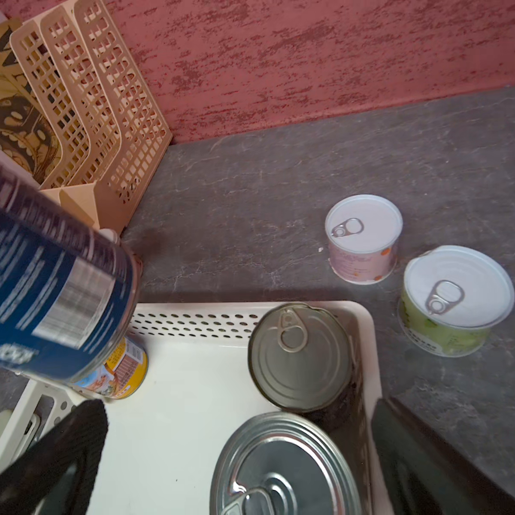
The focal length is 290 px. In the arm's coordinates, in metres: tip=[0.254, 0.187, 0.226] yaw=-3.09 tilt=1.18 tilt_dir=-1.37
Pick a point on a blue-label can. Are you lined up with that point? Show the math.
Blue-label can: at (12, 290)
Where the gripper would land if it went straight down: (297, 459)
Offset right in the image ≈ -0.087 m
Offset up in the image ≈ 0.043 m
Image right, in the arm's axes = (cos(yaw), sin(yaw)) = (cos(-3.09), sin(-3.09)) = (-0.999, -0.052)
Image up, in the arm's axes = (-sin(yaw), cos(yaw)) = (0.052, -0.999)
Move = offset right · image right + offset up · image up = -0.087 · (-0.999, -0.052) + 0.043 · (0.052, -0.999) = (0.089, -0.038) m
Goal = tip + move = (0.254, 0.187) + (0.089, -0.038) = (0.343, 0.149) m
Distance to move = √(0.089² + (-0.038)²) = 0.097 m
Lined up (within 0.02 m)? 0.097 ≥ 0.02, so no
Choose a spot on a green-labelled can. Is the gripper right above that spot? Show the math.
Green-labelled can: at (458, 288)
Where the gripper would land if it went straight down: (297, 459)
Offset right in the image ≈ 0.141 m
Offset up in the image ≈ 0.113 m
Image right, in the arm's axes = (cos(yaw), sin(yaw)) = (cos(-3.09), sin(-3.09)) = (-0.999, -0.052)
Image up, in the arm's axes = (-sin(yaw), cos(yaw)) = (0.052, -0.999)
Move = offset right · image right + offset up · image up = 0.141 · (-0.999, -0.052) + 0.113 · (0.052, -0.999) = (-0.135, -0.120) m
Goal = tip + move = (0.254, 0.187) + (-0.135, -0.120) = (0.119, 0.067) m
Distance to move = √((-0.135)² + (-0.120)²) = 0.181 m
Lined up (within 0.02 m)? 0.181 ≥ 0.02, so no
